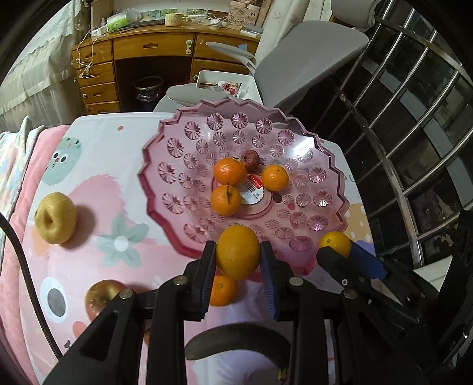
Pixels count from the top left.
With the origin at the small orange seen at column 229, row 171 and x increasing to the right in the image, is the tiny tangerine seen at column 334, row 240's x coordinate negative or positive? positive
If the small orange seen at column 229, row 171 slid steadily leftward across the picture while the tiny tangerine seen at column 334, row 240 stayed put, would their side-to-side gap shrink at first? no
